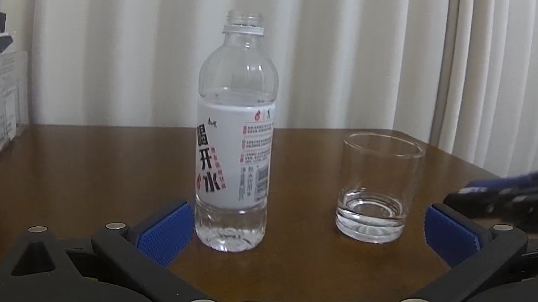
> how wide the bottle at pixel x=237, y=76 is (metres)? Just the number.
0.053
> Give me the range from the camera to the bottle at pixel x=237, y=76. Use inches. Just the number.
9.4
